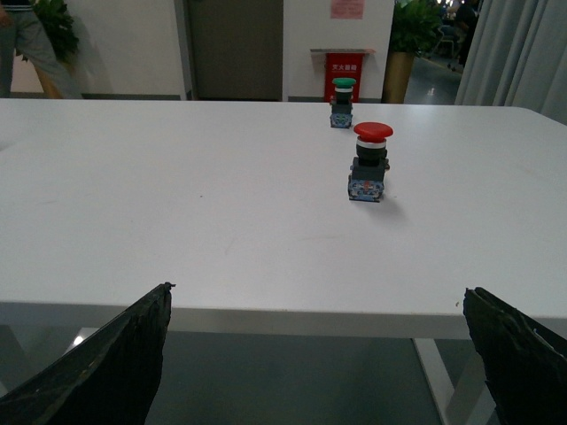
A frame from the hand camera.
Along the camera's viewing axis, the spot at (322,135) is 57 centimetres out.
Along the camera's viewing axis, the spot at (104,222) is 34 centimetres out.
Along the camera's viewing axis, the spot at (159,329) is 9 centimetres out.
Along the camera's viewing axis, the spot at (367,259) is 30 centimetres out.
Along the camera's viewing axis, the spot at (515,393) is 8 centimetres out.
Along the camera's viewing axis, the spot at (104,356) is 7 centimetres out.
